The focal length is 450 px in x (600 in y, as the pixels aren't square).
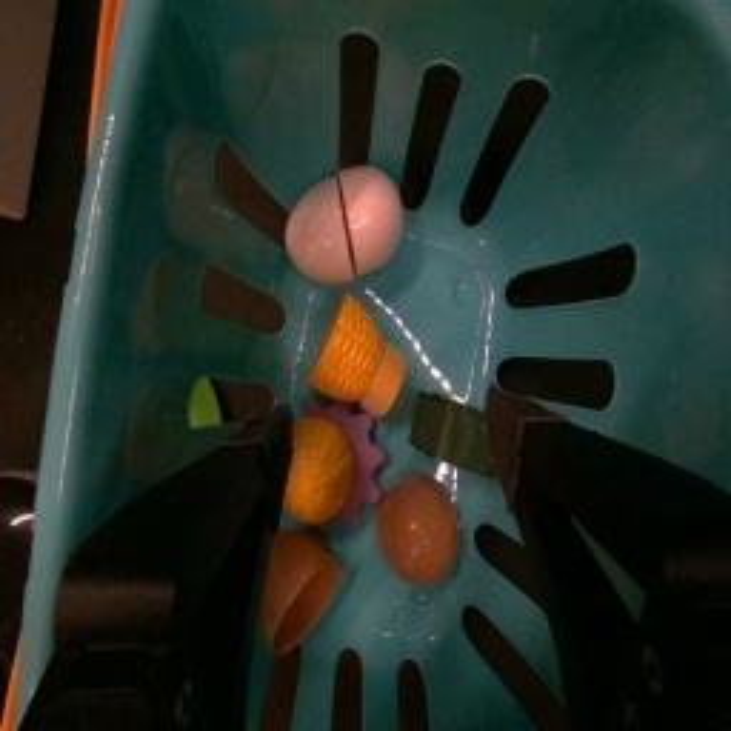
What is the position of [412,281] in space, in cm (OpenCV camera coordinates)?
(2.3, -3.1, 21.9)

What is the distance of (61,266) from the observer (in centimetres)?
21.5

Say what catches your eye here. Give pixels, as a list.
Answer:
- blue basket (172, 258)

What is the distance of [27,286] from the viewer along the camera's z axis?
0.703 ft

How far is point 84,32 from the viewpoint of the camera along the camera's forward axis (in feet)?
0.704

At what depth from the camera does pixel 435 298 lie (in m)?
0.219

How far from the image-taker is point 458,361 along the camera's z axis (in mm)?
219

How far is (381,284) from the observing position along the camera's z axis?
0.218 m

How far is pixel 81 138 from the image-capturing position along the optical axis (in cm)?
21.5

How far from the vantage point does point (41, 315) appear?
0.215m

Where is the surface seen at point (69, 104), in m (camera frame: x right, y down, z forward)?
(-0.143, -0.095, 0.215)
